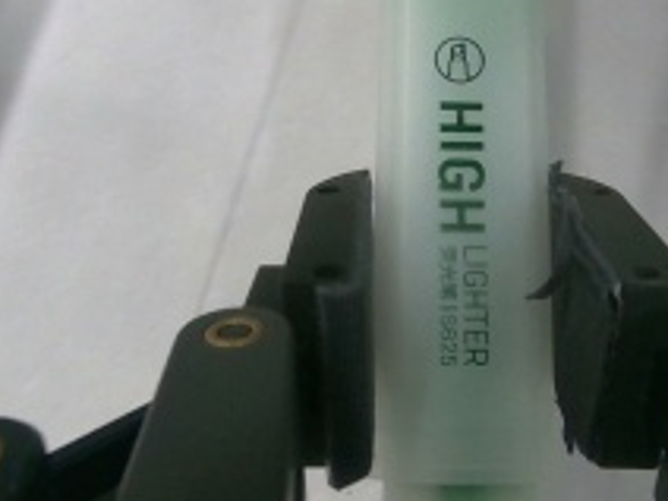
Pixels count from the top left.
sensor-to-surface at (171,322) distance = 0.154 metres
sensor-to-surface at (625,382) distance = 0.075 metres
sensor-to-surface at (165,228) distance = 0.162 metres
sensor-to-surface at (329,300) distance = 0.075 metres
sensor-to-surface at (401,455) distance = 0.079 metres
